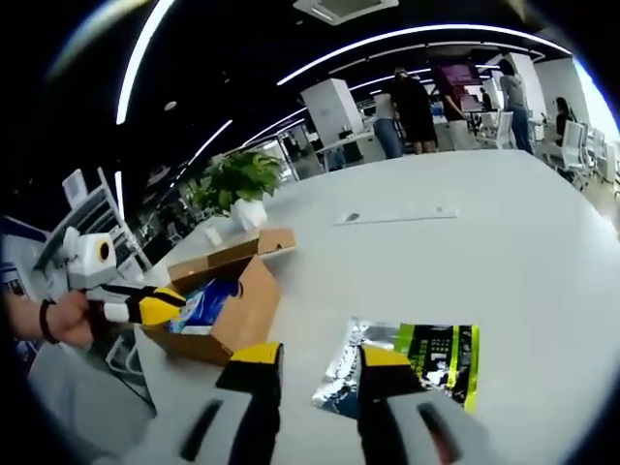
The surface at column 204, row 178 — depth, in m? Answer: It's about 0.601 meters away.
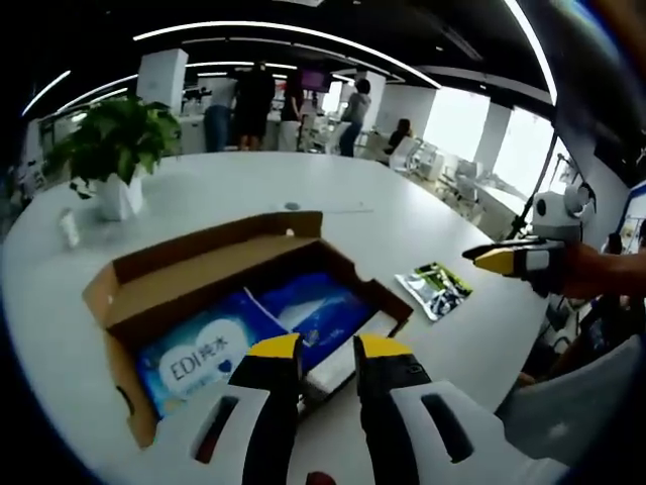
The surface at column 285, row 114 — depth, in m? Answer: It's about 2.464 meters away.
